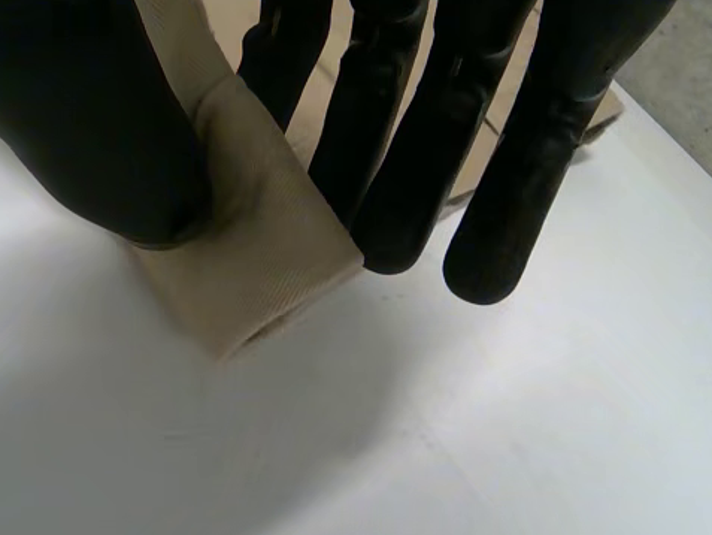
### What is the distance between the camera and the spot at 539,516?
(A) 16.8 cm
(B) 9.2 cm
(A) 16.8 cm

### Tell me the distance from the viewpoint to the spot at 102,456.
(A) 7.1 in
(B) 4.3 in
(B) 4.3 in

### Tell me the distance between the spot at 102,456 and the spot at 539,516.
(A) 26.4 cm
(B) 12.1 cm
(B) 12.1 cm

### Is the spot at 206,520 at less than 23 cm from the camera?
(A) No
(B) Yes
(B) Yes

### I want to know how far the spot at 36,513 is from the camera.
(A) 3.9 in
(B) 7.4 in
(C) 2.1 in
(A) 3.9 in

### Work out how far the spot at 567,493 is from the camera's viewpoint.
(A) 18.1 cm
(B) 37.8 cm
(A) 18.1 cm

